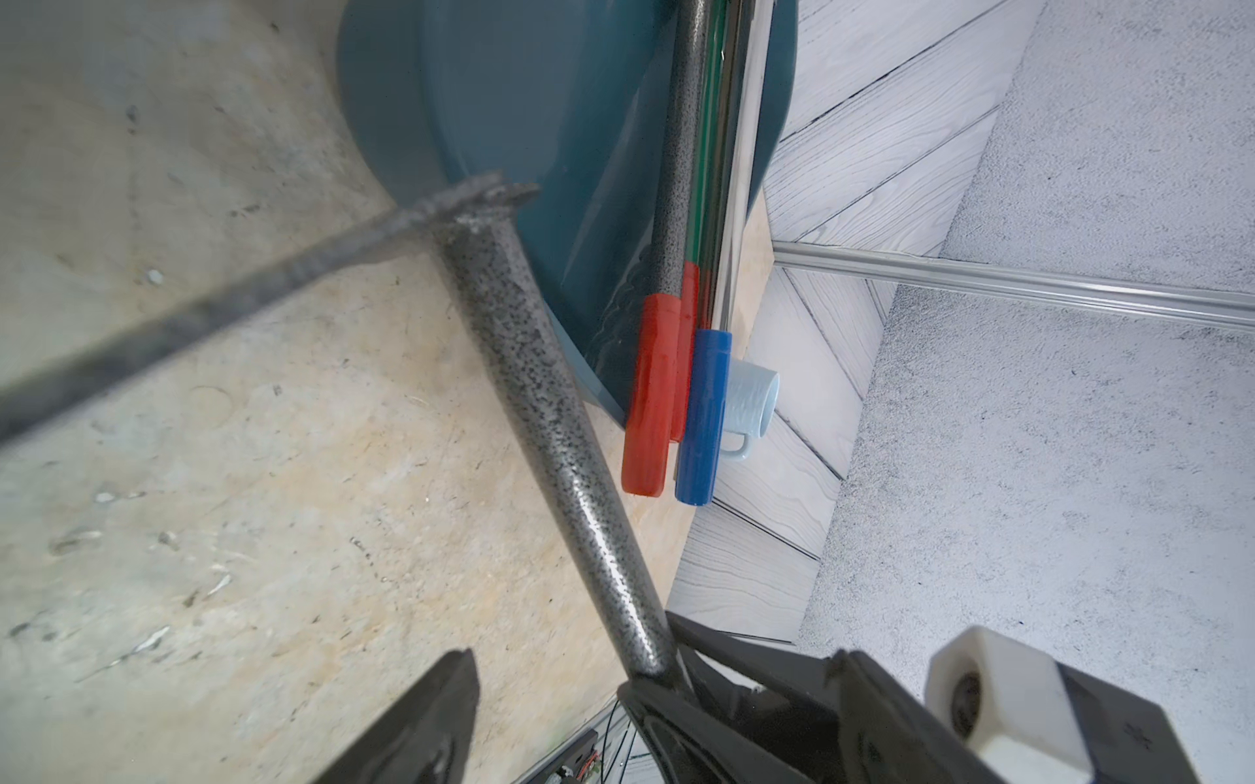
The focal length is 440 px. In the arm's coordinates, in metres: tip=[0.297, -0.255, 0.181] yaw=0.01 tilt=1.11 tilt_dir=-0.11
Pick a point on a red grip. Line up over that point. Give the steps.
Red grip: at (647, 439)
Where the gripper would land: (237, 451)
Gap right in the image ≈ 0.130 m
Gap up in the image ≈ -0.047 m, after correcting for the viewing angle (in raw pixels, the point is above the landing spot)
Image right, in the arm's axes = (cos(yaw), sin(yaw)) = (cos(0.01), sin(0.01)) = (1.000, 0.010)
Image up, in the arm's axes = (-sin(yaw), cos(yaw)) = (-0.010, 1.000)
Move = gap right · image right + gap up · image up = 0.130 · (1.000, 0.010) + (-0.047) · (-0.010, 1.000) = (0.130, -0.046) m
Target = tip + move = (0.297, -0.255) + (0.130, -0.046) = (0.427, -0.301) m
Distance to move = √(0.130² + (-0.046)²) = 0.138 m
Lined up to begin with (within 0.02 m)? 0.138 ≥ 0.02, so no
